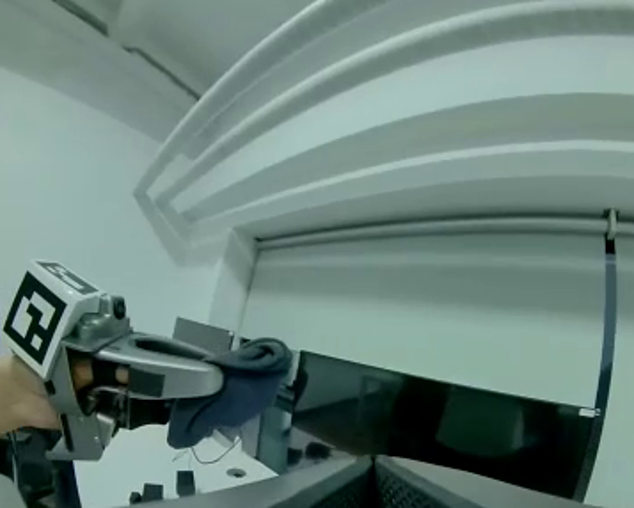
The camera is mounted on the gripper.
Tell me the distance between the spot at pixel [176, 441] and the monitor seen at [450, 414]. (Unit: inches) 16.0
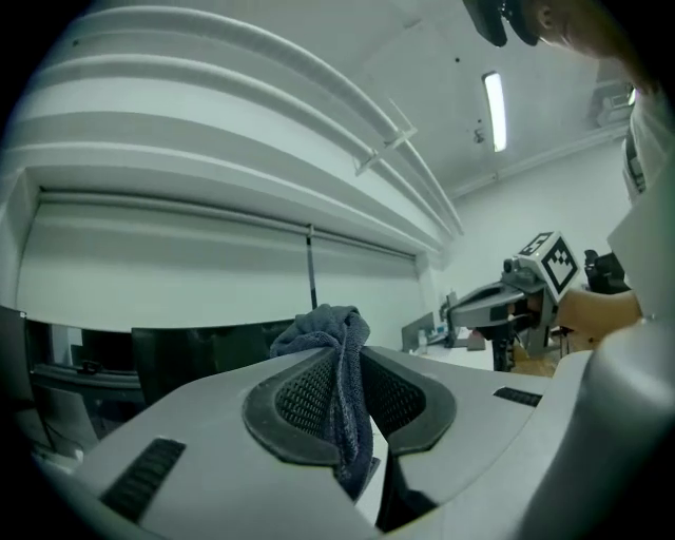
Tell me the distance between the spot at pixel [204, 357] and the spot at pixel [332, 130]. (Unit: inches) 38.4
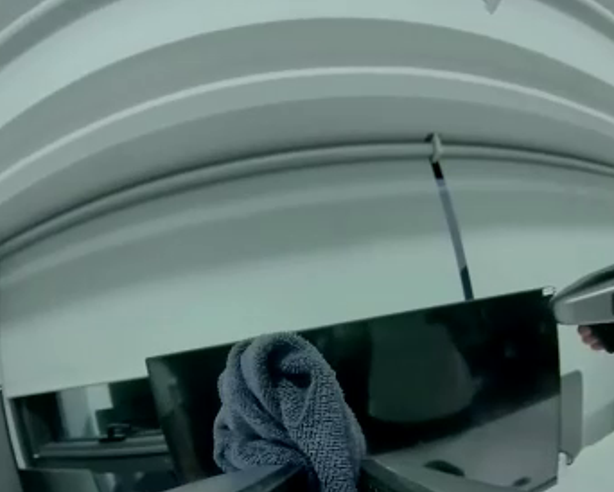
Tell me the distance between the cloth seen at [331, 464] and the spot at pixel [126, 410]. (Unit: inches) 37.7
